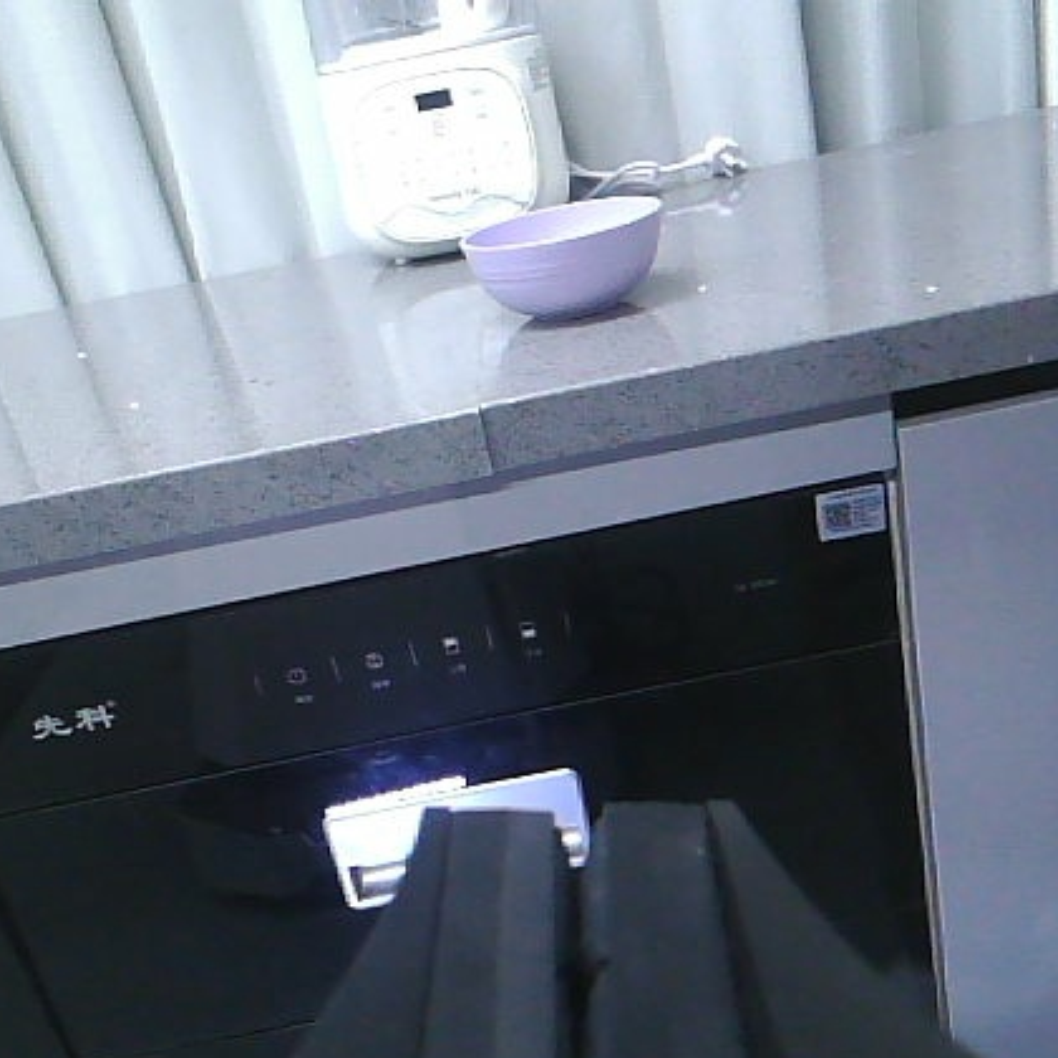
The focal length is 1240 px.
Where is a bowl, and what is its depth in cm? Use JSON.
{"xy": [563, 263], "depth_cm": 76.5}
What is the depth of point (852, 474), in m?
0.715
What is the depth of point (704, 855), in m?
0.102
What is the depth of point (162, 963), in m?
0.830
